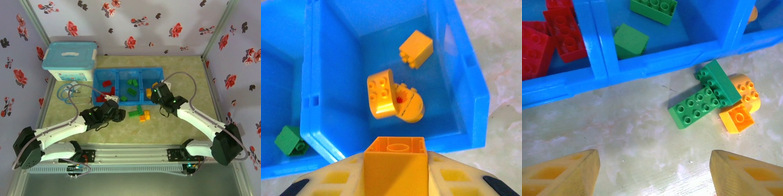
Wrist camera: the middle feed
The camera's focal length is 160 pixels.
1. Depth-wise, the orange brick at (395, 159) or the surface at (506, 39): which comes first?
The orange brick at (395, 159)
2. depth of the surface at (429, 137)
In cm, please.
21.8 cm
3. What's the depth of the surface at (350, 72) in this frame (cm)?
22.6 cm
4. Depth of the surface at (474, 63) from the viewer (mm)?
121 mm
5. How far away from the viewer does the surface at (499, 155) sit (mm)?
193 mm
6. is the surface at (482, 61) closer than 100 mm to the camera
No
